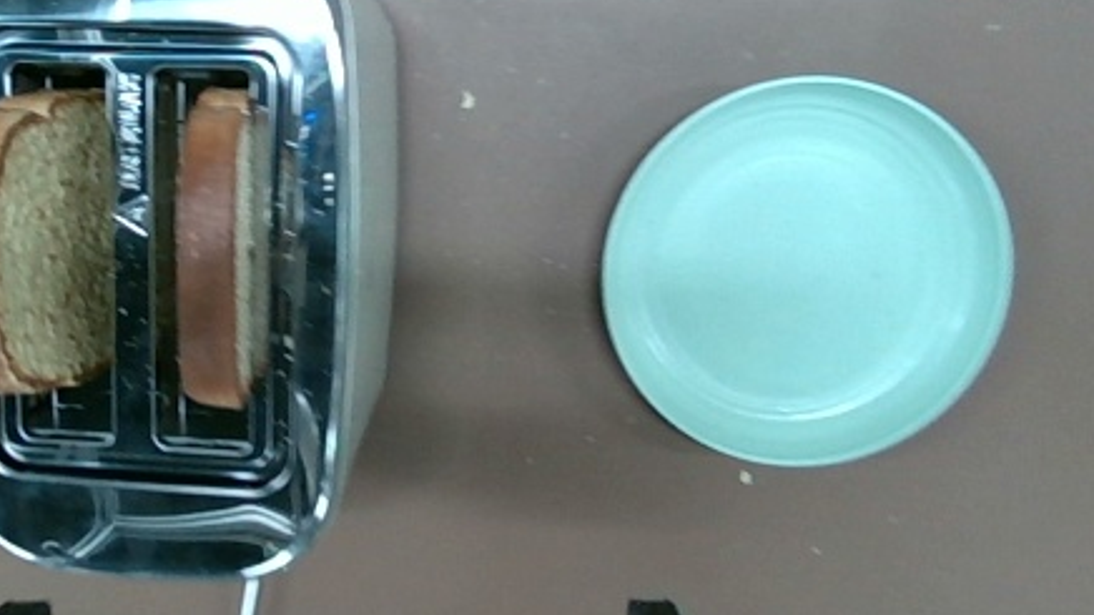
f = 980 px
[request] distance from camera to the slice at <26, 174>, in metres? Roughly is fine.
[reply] 0.32 m
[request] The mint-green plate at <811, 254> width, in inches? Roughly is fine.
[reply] 8 in
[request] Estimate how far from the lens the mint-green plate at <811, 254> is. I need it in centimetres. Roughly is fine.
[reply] 50 cm
